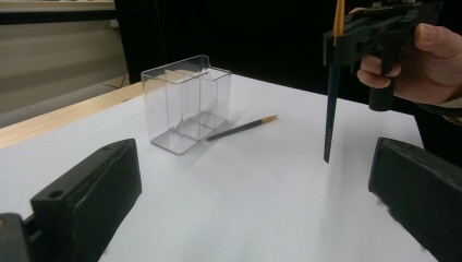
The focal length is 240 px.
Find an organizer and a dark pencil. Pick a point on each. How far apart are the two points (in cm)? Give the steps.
Organizer: pixel (186, 85), depth ≈ 27.4 cm
Dark pencil: pixel (262, 121), depth ≈ 40.2 cm
Offset across the image ≈ 11.0 cm
Depth offset = 40.2 - 27.4 = 12.8 cm
Distance = √(offset across the image² + depth offset²) = √(11.0² + 12.8²) = 16.9 cm
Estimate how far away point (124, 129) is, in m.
0.36
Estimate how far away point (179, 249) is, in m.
0.20
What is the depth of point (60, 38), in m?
1.29
